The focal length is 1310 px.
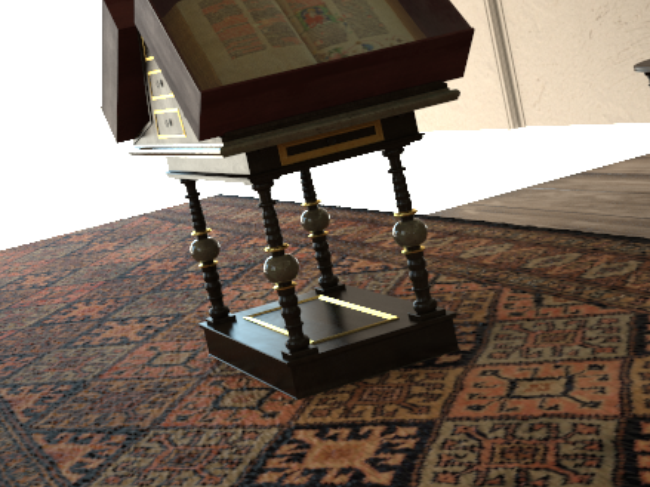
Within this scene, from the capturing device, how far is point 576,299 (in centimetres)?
651

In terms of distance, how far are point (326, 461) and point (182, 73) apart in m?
1.68

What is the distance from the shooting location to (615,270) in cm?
699

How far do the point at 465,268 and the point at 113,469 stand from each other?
10.4ft

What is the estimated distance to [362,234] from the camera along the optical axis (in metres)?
9.90

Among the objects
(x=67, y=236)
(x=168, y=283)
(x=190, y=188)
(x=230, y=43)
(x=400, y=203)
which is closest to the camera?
(x=230, y=43)

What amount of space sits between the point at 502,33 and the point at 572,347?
395 inches

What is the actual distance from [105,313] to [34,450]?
3139mm

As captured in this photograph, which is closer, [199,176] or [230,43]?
[230,43]

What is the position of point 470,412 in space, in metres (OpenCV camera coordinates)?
(0.54, 0.64, 5.07)

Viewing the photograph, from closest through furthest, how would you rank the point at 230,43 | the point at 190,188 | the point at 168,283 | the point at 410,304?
the point at 230,43 < the point at 410,304 < the point at 190,188 < the point at 168,283

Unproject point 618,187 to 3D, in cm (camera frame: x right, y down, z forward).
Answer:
(211, -41, 974)

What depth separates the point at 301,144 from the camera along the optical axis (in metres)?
5.66

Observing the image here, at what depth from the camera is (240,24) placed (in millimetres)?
5510

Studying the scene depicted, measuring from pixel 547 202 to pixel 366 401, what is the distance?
15.1 feet

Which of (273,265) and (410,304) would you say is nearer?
(273,265)

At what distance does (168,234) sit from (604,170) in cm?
411

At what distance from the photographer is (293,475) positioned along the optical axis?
4766 millimetres

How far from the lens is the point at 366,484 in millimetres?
4522

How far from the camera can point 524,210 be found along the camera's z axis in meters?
9.57

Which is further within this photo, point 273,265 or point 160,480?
point 273,265

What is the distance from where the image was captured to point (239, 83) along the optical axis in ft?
17.2

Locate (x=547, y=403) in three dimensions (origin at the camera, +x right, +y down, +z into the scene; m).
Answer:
(0.82, 0.59, 5.00)
